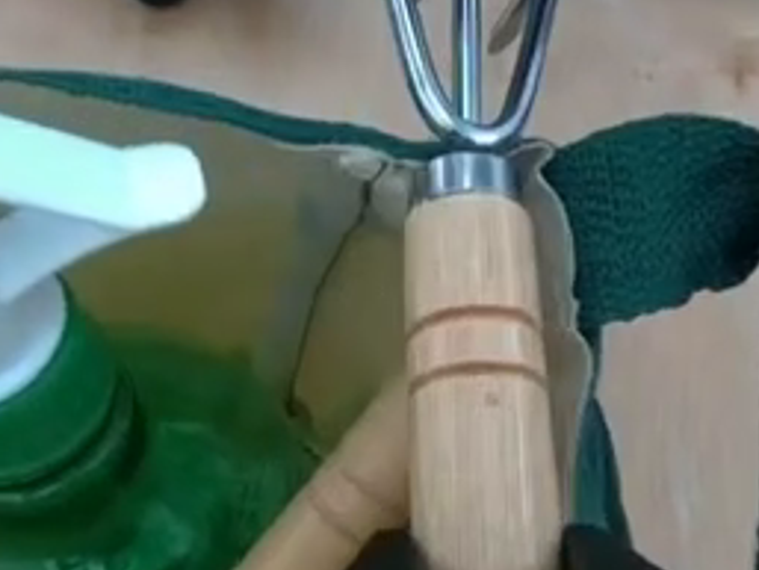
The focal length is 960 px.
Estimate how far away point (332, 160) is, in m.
0.163
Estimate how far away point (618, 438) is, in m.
0.265
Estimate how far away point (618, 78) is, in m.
0.326
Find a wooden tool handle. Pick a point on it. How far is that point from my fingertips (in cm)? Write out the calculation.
Where the fingertips would meet: pixel (477, 564), depth ≈ 11.0 cm
Wooden tool handle: pixel (488, 509), depth ≈ 9.9 cm
Forward = object depth − fingertip depth = 9.9 − 11.0 = -1.1 cm
Right of the fingertips ≈ 0.0 cm
Down from the fingertips ≈ -0.7 cm
Distance = √(forward² + right² + down²) = √((-1.1)² + 0.0² + (-0.7)²) = 1.3 cm
